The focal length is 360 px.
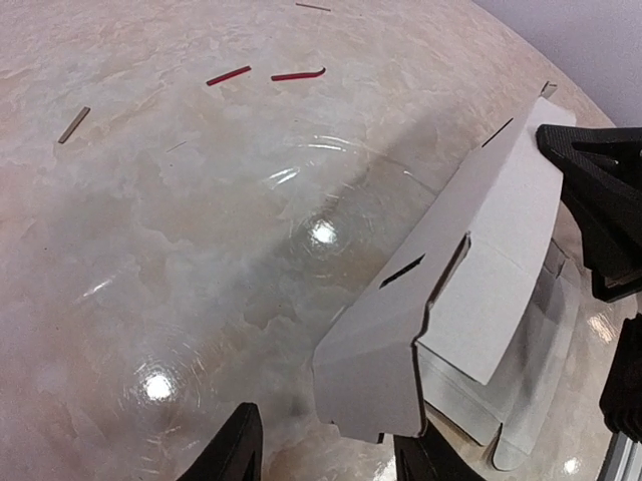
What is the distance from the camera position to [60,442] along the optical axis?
0.098 m

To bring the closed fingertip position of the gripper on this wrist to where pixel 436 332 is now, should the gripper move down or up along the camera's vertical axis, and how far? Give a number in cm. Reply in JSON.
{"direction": "up", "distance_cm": 2.7}

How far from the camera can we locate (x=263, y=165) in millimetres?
187

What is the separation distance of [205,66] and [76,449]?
9.20 inches

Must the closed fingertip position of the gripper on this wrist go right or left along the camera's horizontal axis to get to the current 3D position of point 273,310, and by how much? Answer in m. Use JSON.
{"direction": "left", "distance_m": 0.022}

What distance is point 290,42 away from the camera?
0.828 feet

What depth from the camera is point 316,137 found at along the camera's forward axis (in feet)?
0.679

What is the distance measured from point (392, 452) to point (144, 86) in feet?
0.809

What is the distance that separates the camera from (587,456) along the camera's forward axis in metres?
0.152

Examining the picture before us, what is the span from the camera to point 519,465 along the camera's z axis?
0.466ft

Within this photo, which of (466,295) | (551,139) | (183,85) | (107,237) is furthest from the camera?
(183,85)

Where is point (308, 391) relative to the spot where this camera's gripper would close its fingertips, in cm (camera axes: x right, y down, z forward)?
(-0.7, 1.2, 4.5)

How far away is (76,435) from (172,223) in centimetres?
10.5

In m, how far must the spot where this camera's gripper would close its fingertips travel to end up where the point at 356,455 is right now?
0.055

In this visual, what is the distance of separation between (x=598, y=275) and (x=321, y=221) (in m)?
0.161

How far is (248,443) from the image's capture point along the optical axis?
0.079m

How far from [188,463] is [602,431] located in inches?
9.95

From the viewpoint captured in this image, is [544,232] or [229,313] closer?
[544,232]

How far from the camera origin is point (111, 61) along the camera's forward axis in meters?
0.197

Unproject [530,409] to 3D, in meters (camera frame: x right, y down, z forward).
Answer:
(0.117, 0.094, 0.159)

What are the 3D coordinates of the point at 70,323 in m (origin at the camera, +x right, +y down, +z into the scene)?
(-0.107, 0.035, 0.122)

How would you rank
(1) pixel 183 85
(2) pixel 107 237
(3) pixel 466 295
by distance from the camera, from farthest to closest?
(1) pixel 183 85 → (2) pixel 107 237 → (3) pixel 466 295

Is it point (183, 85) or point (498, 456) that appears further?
point (183, 85)

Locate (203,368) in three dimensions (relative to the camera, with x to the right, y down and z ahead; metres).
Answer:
(-0.048, 0.051, 0.132)

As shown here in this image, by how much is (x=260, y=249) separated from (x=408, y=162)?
114mm

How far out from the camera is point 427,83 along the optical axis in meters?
0.276

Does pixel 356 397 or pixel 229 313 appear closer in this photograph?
pixel 356 397
